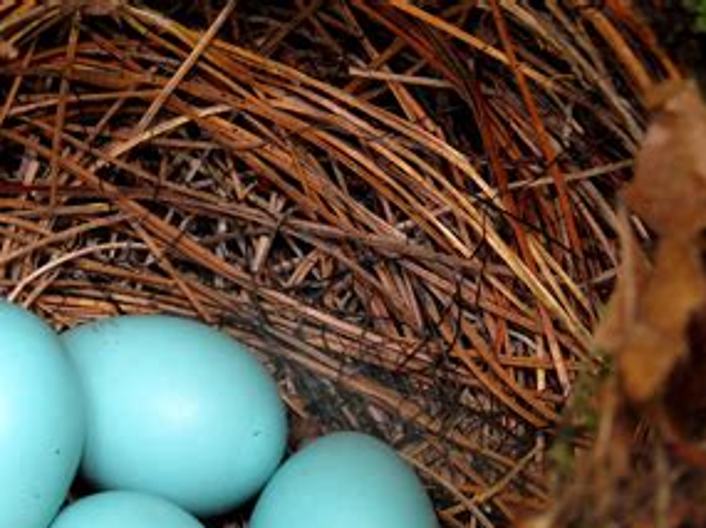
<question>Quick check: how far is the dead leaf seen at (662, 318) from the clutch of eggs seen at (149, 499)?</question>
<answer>Roughly 6.9cm.</answer>
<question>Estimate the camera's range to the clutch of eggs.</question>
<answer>It's roughly 24.3cm from the lens.</answer>
